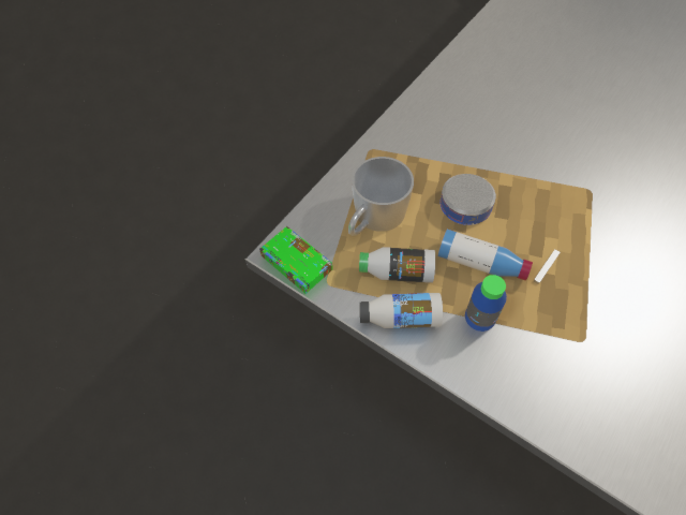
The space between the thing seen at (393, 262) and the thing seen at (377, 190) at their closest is 3.1 centimetres.
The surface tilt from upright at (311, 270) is 89 degrees.
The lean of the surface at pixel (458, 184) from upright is 90 degrees.
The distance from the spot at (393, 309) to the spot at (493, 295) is 13.6 centimetres.
